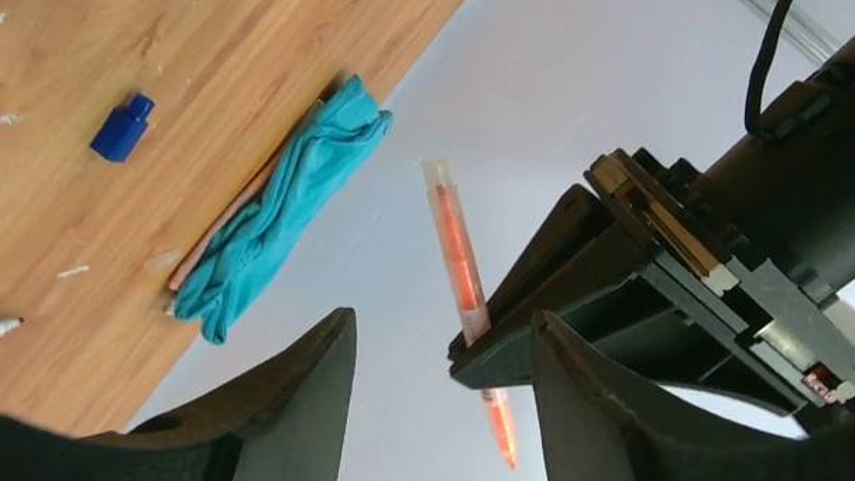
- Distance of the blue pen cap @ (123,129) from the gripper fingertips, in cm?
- 18.8cm.
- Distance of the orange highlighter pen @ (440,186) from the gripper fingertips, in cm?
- 4.4cm.
